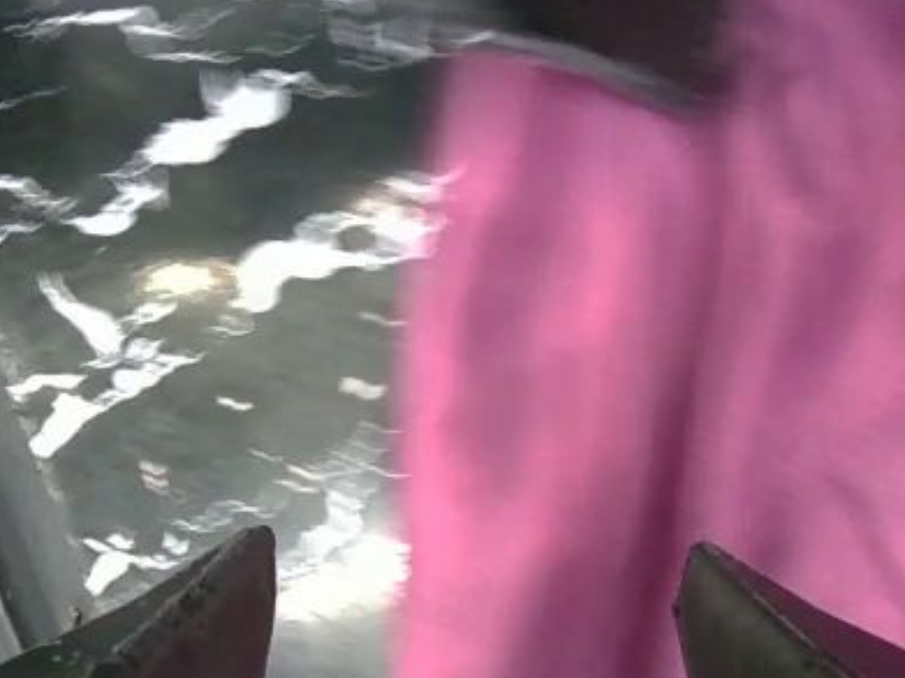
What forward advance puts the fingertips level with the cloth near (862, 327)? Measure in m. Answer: About 0.046 m
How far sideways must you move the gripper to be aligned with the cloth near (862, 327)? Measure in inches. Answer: 3.0 in to the right
